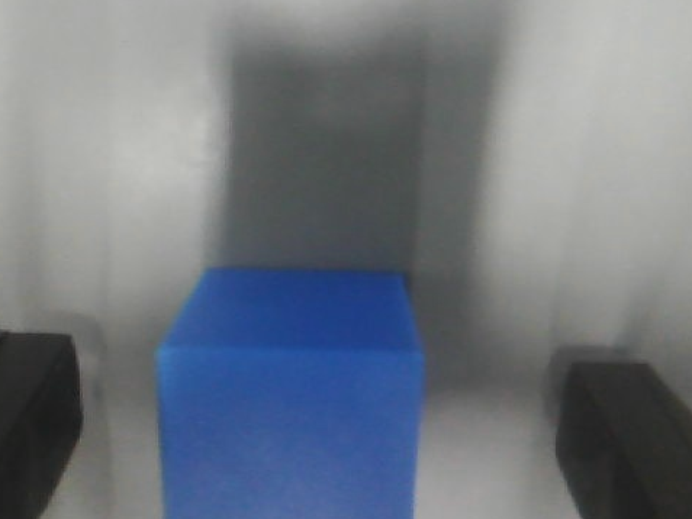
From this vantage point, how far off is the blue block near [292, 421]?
approximately 0.094 m
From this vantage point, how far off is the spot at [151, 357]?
approximately 0.131 m
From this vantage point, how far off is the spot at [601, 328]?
approximately 0.134 m
